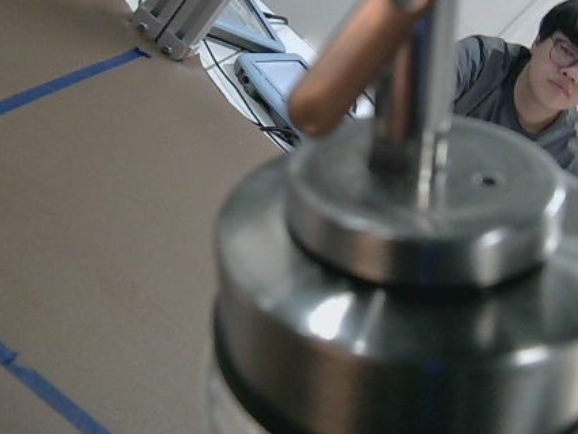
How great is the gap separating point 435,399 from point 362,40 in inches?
3.02

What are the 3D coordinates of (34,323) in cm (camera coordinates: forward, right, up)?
(34.9, -13.6, -5.6)

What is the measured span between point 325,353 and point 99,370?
26.4 centimetres

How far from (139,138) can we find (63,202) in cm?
11.8

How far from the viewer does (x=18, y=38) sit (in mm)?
470

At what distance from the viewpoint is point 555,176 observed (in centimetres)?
15.2

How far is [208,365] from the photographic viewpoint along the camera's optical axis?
0.412m

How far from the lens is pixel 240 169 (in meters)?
0.618

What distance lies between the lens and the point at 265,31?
114.2cm

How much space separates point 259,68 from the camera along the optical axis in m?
1.003

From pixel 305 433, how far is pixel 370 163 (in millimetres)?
65

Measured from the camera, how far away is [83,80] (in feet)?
1.649

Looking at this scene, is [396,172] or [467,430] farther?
[396,172]

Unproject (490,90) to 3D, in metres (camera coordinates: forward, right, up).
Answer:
(1.372, 0.451, 0.283)

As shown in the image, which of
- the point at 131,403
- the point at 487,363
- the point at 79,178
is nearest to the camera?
the point at 487,363

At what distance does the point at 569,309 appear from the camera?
13.7 cm

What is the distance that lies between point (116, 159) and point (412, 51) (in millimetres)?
377

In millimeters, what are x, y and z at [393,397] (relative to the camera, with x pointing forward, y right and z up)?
(131, 22, -37)

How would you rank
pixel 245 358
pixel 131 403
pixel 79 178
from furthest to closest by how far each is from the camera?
pixel 79 178 > pixel 131 403 > pixel 245 358

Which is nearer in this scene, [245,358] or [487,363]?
[487,363]

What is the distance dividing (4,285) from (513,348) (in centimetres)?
29.5

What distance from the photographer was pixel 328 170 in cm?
15.8
